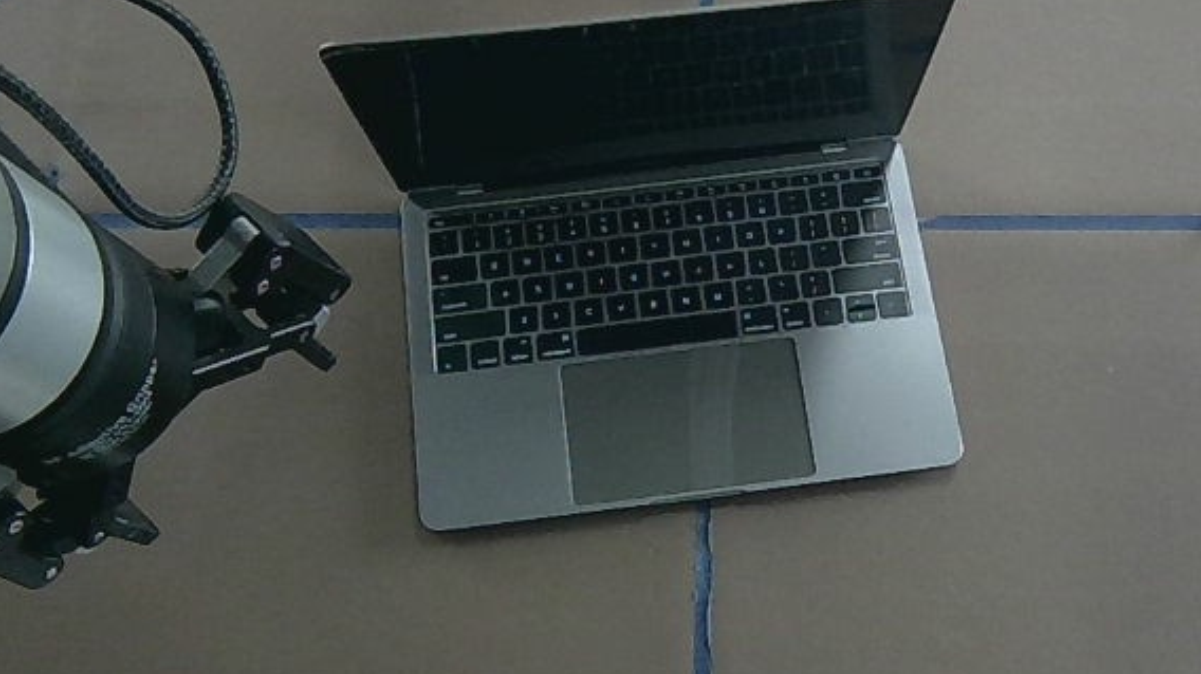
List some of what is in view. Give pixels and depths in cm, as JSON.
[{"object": "grey laptop", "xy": [536, 172], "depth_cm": 89.5}]
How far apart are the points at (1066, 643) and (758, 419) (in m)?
0.211
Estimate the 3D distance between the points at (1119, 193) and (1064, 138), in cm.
5.2
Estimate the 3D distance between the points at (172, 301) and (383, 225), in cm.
45.9
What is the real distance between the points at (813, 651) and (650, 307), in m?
0.220
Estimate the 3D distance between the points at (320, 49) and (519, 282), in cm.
19.8
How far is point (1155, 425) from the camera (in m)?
0.854
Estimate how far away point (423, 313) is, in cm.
86.5
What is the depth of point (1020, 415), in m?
0.857
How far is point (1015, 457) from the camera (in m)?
0.848
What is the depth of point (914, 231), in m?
0.890
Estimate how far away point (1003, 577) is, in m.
0.821
